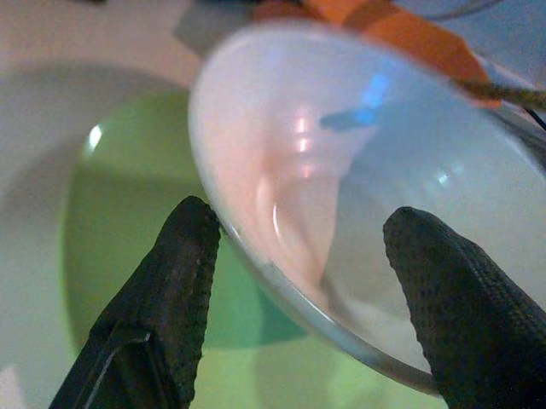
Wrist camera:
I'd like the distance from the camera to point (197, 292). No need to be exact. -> about 0.07 m
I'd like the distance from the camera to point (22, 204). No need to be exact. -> about 0.14 m
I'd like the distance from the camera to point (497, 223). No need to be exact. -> about 0.16 m
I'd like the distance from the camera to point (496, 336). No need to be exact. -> about 0.06 m
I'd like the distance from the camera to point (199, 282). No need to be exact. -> about 0.08 m
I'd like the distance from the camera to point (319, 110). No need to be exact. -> about 0.16 m
